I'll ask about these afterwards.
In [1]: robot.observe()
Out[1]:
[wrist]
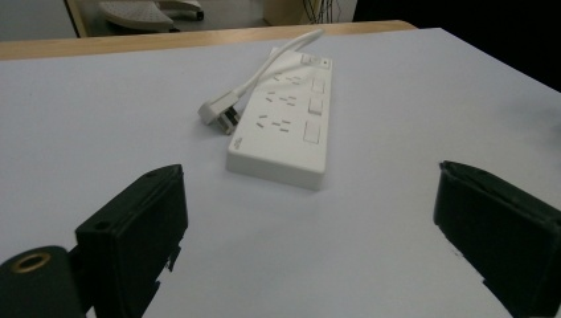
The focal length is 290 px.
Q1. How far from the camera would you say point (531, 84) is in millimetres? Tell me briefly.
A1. Roughly 498 millimetres from the viewpoint.

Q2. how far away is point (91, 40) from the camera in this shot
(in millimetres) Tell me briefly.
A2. 426 millimetres from the camera.

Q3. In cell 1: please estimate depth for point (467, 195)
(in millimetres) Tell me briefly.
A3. Looks like 79 millimetres.

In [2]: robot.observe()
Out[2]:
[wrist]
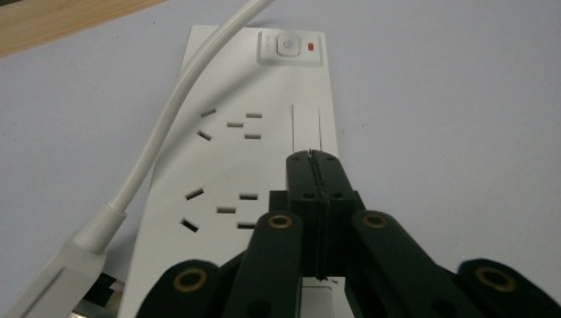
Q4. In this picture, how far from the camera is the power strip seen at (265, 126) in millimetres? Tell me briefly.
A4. The camera is 144 millimetres from the power strip seen at (265, 126).

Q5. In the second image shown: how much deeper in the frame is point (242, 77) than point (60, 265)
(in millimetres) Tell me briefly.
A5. Something like 63 millimetres.

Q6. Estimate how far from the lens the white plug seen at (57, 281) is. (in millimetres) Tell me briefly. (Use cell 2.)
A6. Around 95 millimetres.

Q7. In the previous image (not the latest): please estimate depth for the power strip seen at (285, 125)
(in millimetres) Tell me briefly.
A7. Depth: 278 millimetres.

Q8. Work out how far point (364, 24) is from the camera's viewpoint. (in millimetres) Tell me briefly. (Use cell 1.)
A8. It's 645 millimetres away.

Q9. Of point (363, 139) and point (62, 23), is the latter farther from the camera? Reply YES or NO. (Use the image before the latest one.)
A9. YES

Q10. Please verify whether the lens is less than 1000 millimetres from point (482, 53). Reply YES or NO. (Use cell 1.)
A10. YES

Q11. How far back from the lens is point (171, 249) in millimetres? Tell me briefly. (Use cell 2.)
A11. That's 112 millimetres.

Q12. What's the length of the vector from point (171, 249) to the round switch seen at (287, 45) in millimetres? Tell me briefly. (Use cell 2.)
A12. Best guess: 127 millimetres.

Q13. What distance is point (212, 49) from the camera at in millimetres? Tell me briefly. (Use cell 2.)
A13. I'd estimate 125 millimetres.

